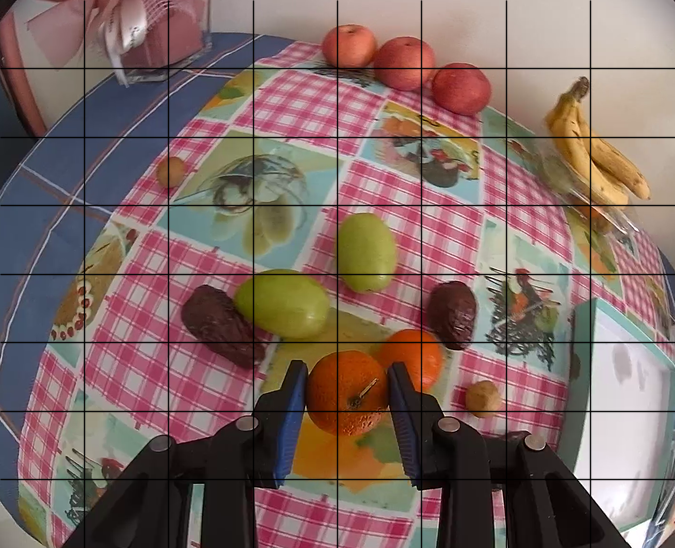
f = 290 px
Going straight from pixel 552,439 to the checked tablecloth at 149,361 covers 307 millimeters.
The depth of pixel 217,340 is 141 millimeters.
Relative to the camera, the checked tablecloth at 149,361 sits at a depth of 149 millimeters.
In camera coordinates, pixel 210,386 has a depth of 151 millimeters.
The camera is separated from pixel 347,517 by 128 millimeters.
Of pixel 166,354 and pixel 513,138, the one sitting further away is pixel 513,138.
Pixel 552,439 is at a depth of 162 millimeters.
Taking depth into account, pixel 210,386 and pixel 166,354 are 35 millimeters apart.
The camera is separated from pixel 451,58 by 312 millimeters.
